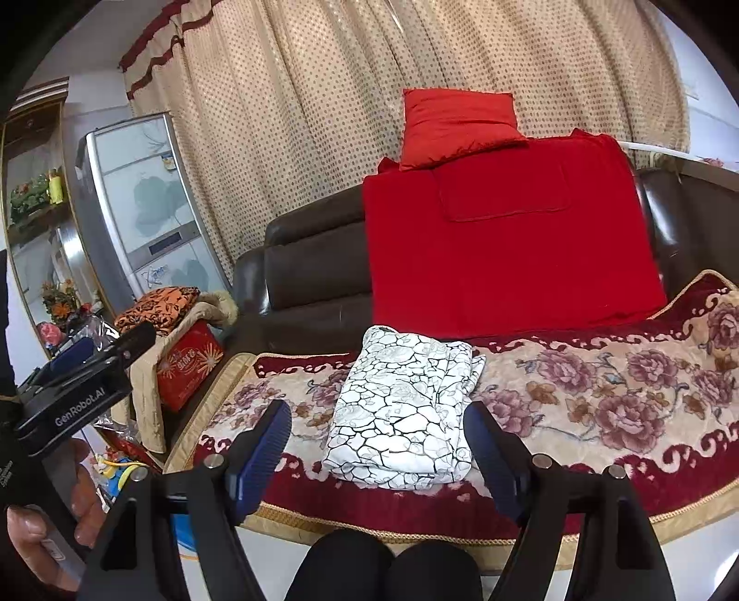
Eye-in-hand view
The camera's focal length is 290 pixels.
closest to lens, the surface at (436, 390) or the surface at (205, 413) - the surface at (436, 390)
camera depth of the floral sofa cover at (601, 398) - 38.8 centimeters
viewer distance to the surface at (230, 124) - 94.3 centimeters
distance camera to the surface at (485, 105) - 72.9 centimeters
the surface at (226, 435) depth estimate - 64.9 centimeters
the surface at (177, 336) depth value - 71.1 centimeters
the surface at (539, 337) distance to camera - 59.8 centimeters
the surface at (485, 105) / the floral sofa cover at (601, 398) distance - 97.8 centimeters
